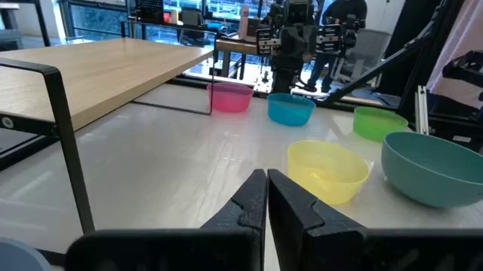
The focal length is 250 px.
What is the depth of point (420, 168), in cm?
36.0
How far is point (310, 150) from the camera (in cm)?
43.6
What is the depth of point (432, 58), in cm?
67.9
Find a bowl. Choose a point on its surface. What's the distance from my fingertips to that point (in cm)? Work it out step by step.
Where the fingertips would meet: at (266, 180), depth ≈ 11.0 cm
Bowl: at (327, 169), depth ≈ 42.9 cm
Ahead = object depth − fingertip depth = 42.9 − 11.0 = 31.9 cm
Right of the fingertips ≈ 13.8 cm
Down from the fingertips ≈ 3.7 cm
Distance = √(ahead² + right² + down²) = √(31.9² + 13.8² + 3.7²) = 35.0 cm
